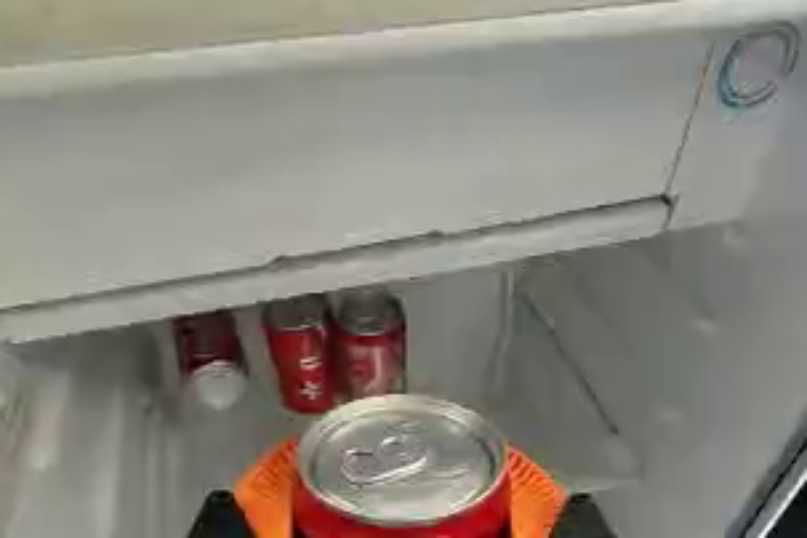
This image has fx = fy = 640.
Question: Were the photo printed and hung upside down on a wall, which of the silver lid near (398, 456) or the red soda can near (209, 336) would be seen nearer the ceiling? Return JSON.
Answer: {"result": "the silver lid"}

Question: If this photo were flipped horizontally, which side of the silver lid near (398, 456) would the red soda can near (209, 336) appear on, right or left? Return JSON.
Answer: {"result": "right"}

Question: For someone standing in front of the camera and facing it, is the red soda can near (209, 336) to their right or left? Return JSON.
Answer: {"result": "right"}

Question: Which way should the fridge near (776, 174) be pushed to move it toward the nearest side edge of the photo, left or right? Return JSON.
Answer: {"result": "right"}

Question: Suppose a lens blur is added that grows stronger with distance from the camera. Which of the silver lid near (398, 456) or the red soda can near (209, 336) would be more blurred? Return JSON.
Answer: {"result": "the red soda can"}

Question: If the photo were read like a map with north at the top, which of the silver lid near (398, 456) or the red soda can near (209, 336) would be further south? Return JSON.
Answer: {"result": "the silver lid"}

